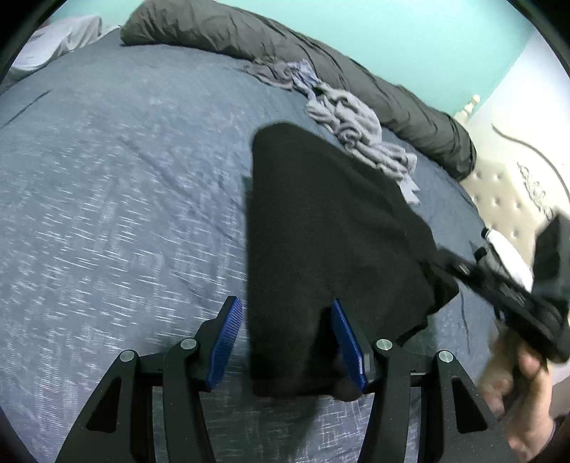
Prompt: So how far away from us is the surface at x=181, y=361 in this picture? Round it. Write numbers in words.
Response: Six centimetres.

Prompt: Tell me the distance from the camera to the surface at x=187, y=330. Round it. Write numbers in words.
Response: Fourteen centimetres.

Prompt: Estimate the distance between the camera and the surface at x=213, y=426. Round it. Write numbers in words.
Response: Eleven centimetres.

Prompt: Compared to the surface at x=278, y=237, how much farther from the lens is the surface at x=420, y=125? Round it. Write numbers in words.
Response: Sixty-one centimetres.

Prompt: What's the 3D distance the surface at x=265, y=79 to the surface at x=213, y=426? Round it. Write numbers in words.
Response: Seventy-one centimetres.

